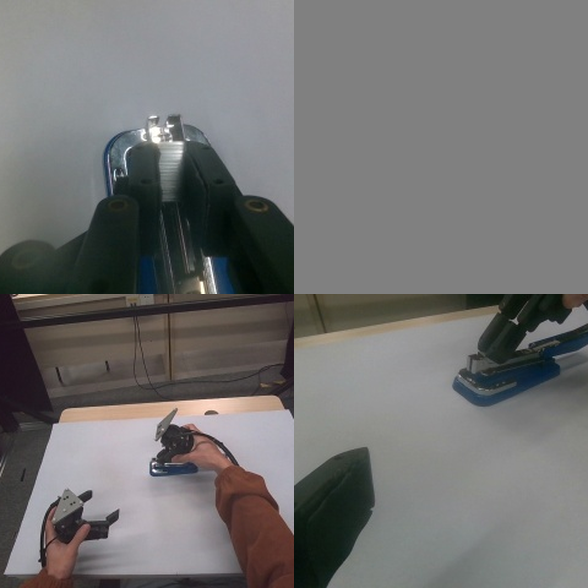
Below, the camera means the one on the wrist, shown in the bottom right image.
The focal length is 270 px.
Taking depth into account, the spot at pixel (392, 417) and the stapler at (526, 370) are 15.7 cm apart.
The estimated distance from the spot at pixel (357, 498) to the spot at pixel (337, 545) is 1.4 cm.
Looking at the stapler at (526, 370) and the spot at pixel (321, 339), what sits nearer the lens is the stapler at (526, 370).
